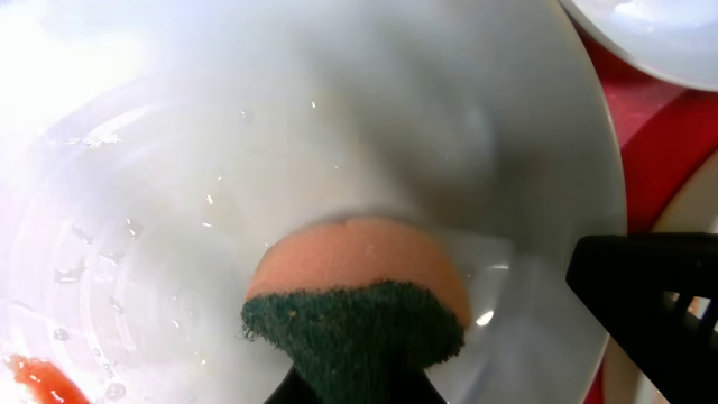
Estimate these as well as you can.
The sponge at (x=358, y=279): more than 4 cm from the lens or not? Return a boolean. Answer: True
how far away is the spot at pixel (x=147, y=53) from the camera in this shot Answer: 7.6 cm.
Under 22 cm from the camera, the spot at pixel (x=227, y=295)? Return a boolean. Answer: True
